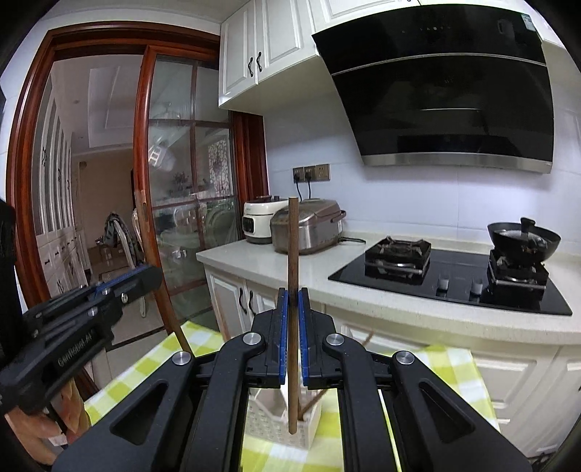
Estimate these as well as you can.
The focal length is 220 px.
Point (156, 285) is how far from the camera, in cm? around 14.5cm
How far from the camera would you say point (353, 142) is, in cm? around 104.0cm
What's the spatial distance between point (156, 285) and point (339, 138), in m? around 1.158m
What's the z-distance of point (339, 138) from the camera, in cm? around 108.7cm
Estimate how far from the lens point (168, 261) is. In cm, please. around 115.3cm
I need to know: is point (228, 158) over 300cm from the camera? no
